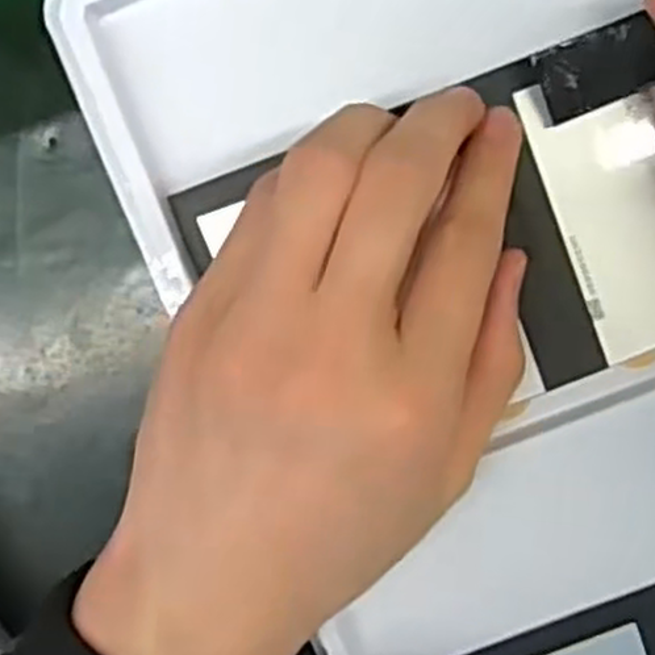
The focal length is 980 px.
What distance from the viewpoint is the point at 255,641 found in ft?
0.828

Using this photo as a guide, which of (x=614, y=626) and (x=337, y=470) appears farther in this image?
(x=614, y=626)

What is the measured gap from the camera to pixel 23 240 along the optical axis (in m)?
0.330

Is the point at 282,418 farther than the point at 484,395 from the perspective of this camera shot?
No

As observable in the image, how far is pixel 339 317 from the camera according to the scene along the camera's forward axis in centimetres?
22.1

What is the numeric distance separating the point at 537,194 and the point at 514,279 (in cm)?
3.0

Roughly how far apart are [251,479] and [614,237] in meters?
0.123

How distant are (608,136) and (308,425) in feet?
0.394

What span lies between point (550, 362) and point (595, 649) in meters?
0.093

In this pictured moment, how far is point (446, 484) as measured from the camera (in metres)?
0.250

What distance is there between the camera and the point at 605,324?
0.903 feet

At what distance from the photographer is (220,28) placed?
0.917 feet

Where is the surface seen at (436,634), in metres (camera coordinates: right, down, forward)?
(0.034, 0.095, 0.298)

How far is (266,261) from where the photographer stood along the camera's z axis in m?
0.227

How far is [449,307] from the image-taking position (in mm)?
231

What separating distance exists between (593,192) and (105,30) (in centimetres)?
13.9

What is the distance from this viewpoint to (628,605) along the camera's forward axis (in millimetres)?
289

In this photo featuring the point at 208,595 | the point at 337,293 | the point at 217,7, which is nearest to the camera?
the point at 337,293

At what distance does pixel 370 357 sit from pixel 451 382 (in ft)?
0.072

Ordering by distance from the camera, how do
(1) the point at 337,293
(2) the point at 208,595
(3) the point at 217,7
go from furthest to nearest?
1. (3) the point at 217,7
2. (2) the point at 208,595
3. (1) the point at 337,293

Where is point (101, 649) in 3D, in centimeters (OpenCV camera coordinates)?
(-5.5, 8.0, 25.0)

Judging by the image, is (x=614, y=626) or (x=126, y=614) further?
(x=614, y=626)

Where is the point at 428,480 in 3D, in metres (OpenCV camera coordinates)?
(0.025, 0.038, 0.240)
